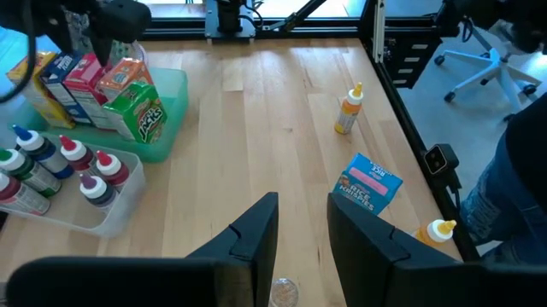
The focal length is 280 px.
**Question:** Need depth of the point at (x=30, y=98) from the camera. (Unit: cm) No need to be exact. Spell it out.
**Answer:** forty-six centimetres

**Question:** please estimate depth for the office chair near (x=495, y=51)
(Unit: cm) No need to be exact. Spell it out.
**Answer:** one hundred ninety-two centimetres

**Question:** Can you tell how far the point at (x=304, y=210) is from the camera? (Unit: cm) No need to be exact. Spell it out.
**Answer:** forty-seven centimetres

